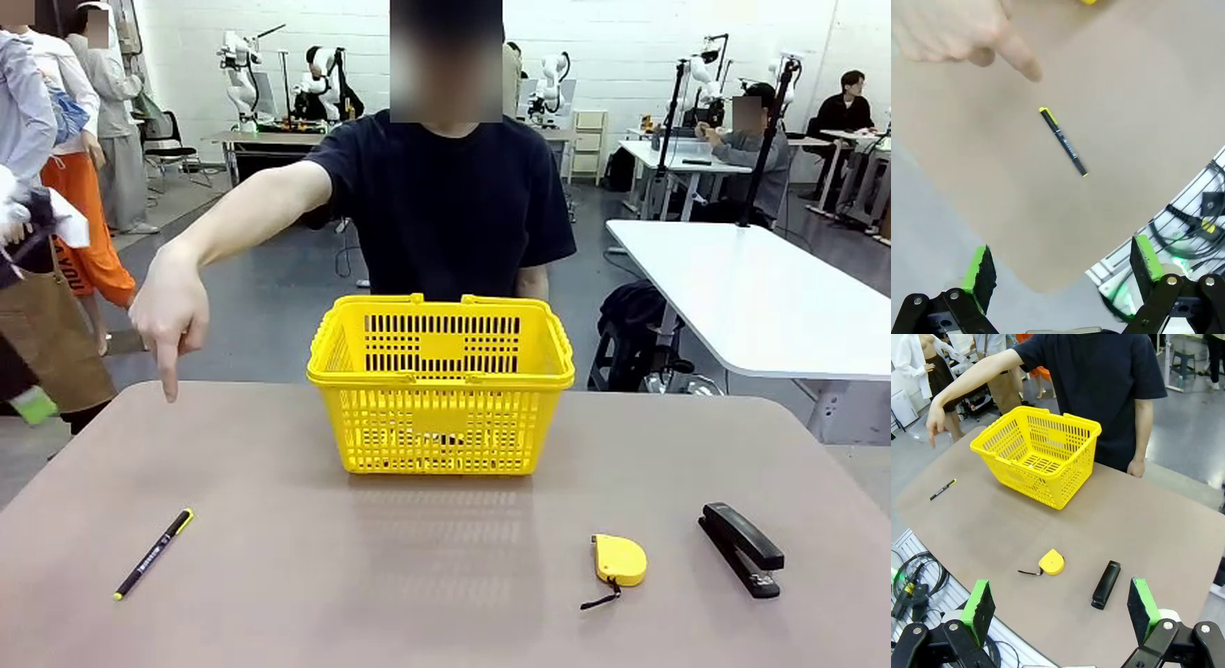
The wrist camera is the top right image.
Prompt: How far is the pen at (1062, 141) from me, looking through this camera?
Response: The pen at (1062, 141) is at a depth of 40.8 centimetres.

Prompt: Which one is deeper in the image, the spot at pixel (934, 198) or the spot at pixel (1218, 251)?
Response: Comparing the spot at pixel (1218, 251) with the spot at pixel (934, 198), the object at greater depth is the spot at pixel (934, 198).

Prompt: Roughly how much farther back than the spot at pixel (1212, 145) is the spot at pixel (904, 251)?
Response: The extra depth of the spot at pixel (904, 251) over the spot at pixel (1212, 145) is 107.6 centimetres.

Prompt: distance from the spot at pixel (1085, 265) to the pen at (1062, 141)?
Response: Measured in 3D, the distance from the spot at pixel (1085, 265) to the pen at (1062, 141) is 22.6 centimetres.

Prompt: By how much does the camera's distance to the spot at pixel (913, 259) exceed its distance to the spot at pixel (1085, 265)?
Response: The spot at pixel (913, 259) sits deeper in the scene than the spot at pixel (1085, 265), by 103.3 centimetres.

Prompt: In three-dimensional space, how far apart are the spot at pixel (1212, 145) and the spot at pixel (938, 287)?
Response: The segment joining the spot at pixel (1212, 145) and the spot at pixel (938, 287) has a length of 176.8 centimetres.

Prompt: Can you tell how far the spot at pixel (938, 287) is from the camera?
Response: In camera coordinates, the spot at pixel (938, 287) has a depth of 146.7 centimetres.

